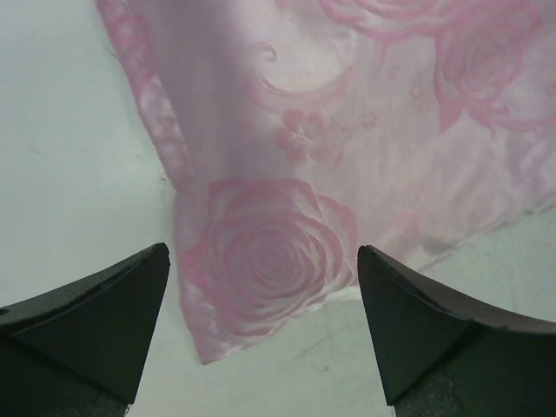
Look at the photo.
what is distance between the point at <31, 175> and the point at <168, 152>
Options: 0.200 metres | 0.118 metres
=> 0.118 metres
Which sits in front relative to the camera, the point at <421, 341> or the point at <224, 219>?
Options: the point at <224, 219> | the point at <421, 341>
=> the point at <421, 341>
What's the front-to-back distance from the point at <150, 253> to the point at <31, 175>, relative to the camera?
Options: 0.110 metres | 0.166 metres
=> 0.166 metres
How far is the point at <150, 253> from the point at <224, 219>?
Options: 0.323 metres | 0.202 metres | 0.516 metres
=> 0.202 metres
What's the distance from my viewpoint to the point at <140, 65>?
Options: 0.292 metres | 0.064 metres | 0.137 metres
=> 0.292 metres
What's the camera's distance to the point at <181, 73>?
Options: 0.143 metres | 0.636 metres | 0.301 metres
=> 0.301 metres
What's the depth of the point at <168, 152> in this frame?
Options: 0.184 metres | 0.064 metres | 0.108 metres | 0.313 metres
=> 0.313 metres
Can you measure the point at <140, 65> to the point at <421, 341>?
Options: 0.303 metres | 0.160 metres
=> 0.303 metres
